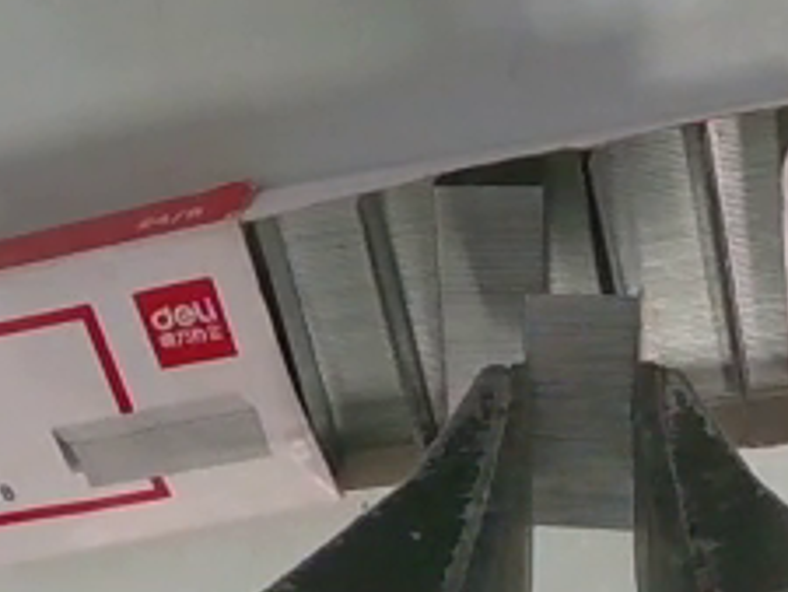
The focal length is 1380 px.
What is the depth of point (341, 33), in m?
0.154
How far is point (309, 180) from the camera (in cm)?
16.1
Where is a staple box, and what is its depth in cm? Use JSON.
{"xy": [40, 397], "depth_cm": 16.2}
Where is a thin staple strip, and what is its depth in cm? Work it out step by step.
Pixel: (583, 338)
Endpoints: (581, 296), (581, 527)
Size in pixels = 527 - 296 = 231 px
True size ≈ 2.5 cm
Distance from the camera = focal length · true size / size in pixels = 1380 · 2.5 / 231 = 14.9 cm
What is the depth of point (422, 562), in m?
0.092
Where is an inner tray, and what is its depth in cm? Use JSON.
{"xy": [695, 243], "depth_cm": 16.1}
